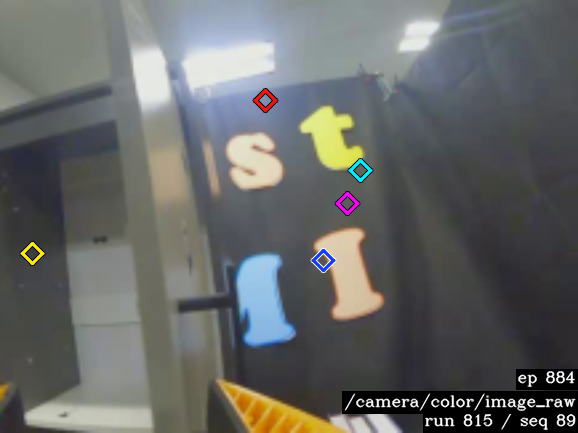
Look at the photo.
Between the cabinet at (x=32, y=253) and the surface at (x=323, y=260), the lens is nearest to the cabinet at (x=32, y=253).
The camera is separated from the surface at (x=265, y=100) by 1.4 meters.
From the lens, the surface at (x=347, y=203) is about 1.3 meters away.
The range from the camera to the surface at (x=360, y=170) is 1.3 meters.
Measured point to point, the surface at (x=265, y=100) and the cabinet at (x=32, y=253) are 1.0 meters apart.
